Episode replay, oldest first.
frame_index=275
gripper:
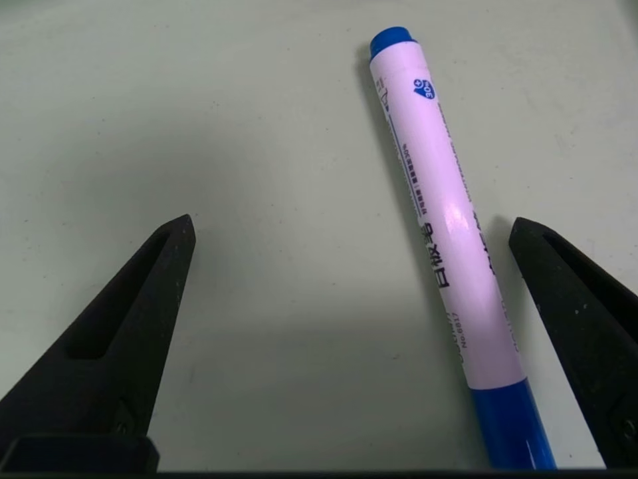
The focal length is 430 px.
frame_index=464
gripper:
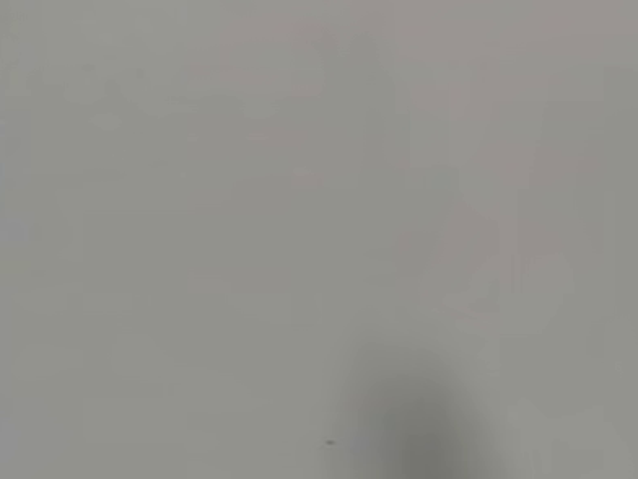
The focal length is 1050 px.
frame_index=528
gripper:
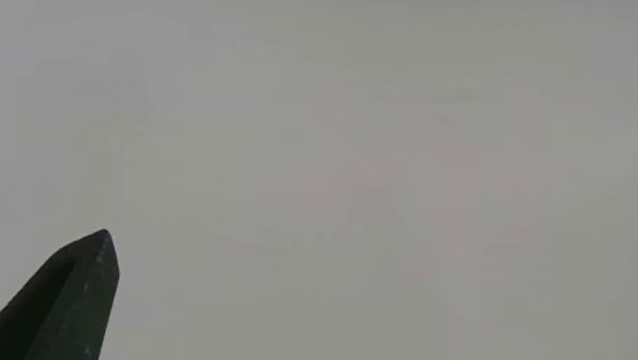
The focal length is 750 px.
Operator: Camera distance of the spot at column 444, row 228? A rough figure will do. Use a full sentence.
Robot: The spot at column 444, row 228 lies at roughly 253 millimetres from the camera.
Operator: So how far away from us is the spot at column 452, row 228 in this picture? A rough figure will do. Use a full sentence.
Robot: Measured from the camera, the spot at column 452, row 228 is 253 millimetres away.
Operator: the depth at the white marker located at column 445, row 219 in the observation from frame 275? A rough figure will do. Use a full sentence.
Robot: Seen from the camera, the white marker located at column 445, row 219 in the observation from frame 275 lies at a depth of 118 millimetres.
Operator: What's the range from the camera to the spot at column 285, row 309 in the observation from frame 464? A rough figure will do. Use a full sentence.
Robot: Measured from the camera, the spot at column 285, row 309 in the observation from frame 464 is 215 millimetres away.
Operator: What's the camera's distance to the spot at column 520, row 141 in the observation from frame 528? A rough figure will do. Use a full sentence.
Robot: Seen from the camera, the spot at column 520, row 141 in the observation from frame 528 lies at a depth of 286 millimetres.
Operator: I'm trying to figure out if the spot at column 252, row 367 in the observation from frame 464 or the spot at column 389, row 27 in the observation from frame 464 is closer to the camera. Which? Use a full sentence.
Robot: When the spot at column 252, row 367 in the observation from frame 464 and the spot at column 389, row 27 in the observation from frame 464 are compared by distance to the camera, the closer is the spot at column 252, row 367 in the observation from frame 464.
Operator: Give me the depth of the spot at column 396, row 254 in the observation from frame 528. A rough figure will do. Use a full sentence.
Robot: The camera's distance to the spot at column 396, row 254 in the observation from frame 528 comes out to 245 millimetres.
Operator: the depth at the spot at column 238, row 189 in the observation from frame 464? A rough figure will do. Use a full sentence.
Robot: The image puts the spot at column 238, row 189 in the observation from frame 464 at a depth of 237 millimetres.
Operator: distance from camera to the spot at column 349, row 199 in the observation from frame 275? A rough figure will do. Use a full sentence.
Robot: The depth of the spot at column 349, row 199 in the observation from frame 275 is 136 millimetres.
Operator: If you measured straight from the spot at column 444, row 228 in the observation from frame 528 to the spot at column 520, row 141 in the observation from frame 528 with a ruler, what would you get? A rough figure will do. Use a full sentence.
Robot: From the spot at column 444, row 228 in the observation from frame 528 to the spot at column 520, row 141 in the observation from frame 528 it is 56 millimetres.
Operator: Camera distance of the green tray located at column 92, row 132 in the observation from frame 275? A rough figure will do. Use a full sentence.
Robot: The range from the camera to the green tray located at column 92, row 132 in the observation from frame 275 is 144 millimetres.
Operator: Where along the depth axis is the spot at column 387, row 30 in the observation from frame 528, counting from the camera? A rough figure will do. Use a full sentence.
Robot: The spot at column 387, row 30 in the observation from frame 528 is at a depth of 363 millimetres.
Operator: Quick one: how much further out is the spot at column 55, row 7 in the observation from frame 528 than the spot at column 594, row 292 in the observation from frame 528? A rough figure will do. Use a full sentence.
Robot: Taking the spot at column 594, row 292 in the observation from frame 528 as the reference, the spot at column 55, row 7 in the observation from frame 528 is farther away by 195 millimetres.
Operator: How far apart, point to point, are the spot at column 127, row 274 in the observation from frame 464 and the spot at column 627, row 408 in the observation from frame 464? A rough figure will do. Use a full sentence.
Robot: The distance of the spot at column 127, row 274 in the observation from frame 464 from the spot at column 627, row 408 in the observation from frame 464 is about 103 millimetres.
